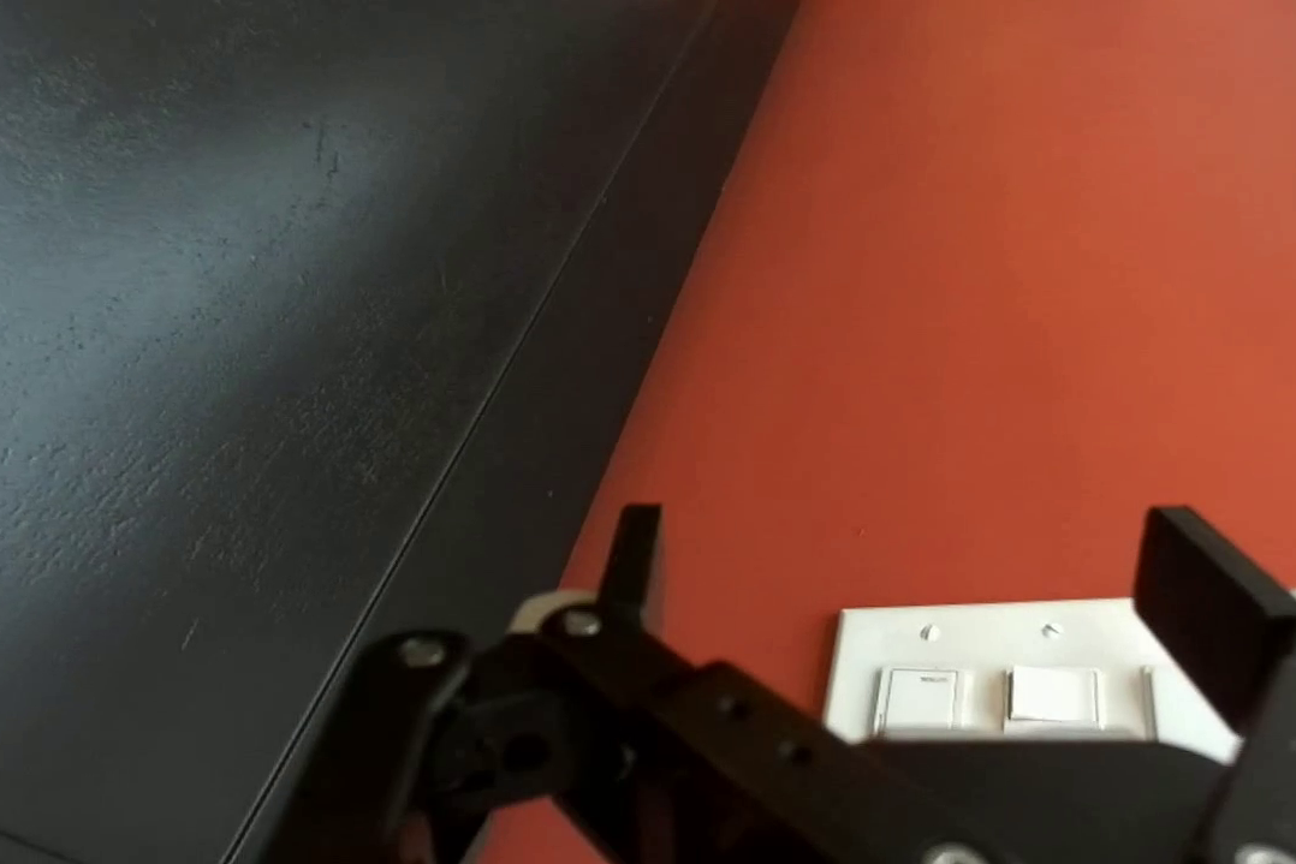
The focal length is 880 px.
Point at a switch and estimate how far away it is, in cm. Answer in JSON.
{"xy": [919, 695], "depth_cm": 33.0}
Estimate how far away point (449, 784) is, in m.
0.098
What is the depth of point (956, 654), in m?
0.335
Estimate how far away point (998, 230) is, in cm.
46.8
